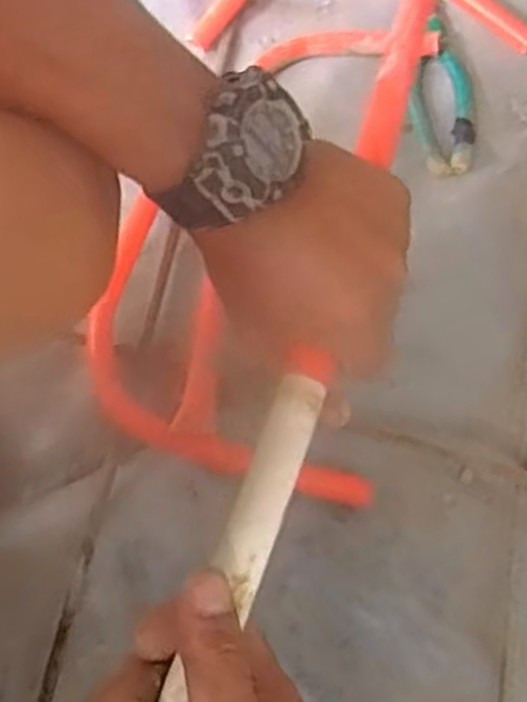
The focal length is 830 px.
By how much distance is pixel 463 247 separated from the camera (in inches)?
26.47

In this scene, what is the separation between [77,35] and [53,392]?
39.8 cm

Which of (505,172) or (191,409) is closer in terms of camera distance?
(191,409)

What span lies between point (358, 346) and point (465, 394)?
27.3cm

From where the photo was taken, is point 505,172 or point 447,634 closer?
point 447,634

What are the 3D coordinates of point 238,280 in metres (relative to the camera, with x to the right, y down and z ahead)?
(-0.011, -0.031, 0.368)

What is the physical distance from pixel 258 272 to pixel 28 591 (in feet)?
1.14

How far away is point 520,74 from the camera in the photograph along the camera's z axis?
2.427ft

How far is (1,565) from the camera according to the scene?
600 millimetres

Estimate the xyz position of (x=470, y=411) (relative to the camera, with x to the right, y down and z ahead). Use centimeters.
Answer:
(14.8, 4.2, 61.8)

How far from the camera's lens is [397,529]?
610 mm

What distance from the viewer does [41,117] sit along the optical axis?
29.9 centimetres

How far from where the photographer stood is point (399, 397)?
24.83 inches

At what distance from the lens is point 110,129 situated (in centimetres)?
31.2

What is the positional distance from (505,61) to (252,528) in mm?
565

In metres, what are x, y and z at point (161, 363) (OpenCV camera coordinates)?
(-0.083, 0.009, 0.679)

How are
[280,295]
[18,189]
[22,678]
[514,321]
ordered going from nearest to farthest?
[18,189]
[280,295]
[22,678]
[514,321]

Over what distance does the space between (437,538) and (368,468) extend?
0.07 m

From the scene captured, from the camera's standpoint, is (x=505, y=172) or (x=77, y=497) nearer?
(x=77, y=497)

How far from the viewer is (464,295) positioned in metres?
0.66

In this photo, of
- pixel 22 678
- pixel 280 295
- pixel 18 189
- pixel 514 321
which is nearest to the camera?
pixel 18 189

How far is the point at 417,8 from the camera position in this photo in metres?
0.47

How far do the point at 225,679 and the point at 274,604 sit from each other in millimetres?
284
